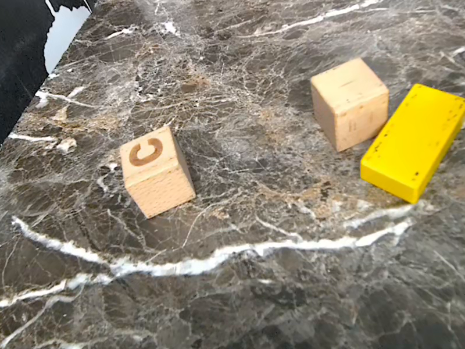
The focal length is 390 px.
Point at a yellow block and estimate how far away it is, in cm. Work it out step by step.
Pixel: (411, 144)
Opposite edges: (384, 189), (442, 92)
Size in the image = √((442 − 384)² + (189 − 92)²) = 113 px
True size ≈ 5.8 cm
Depth = focal length × true size ÷ size in the image = 390 × 5.8 ÷ 113 = 20.0 cm
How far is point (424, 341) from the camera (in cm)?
14.8
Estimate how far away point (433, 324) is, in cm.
15.1
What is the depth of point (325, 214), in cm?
19.1
